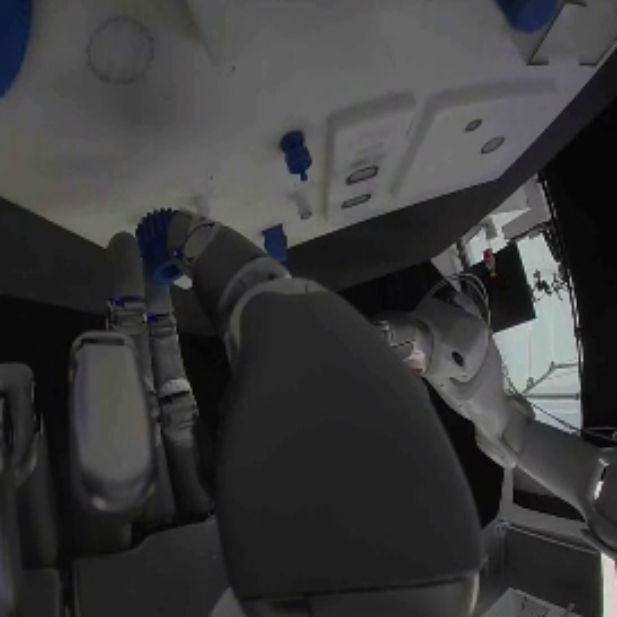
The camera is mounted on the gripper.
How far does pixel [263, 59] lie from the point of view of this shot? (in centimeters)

11.0 cm

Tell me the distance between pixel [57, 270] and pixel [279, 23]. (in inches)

8.3 in

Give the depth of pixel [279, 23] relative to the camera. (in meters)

0.097 m

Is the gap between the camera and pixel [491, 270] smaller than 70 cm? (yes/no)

No

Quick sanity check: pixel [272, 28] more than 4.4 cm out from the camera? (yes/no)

Yes

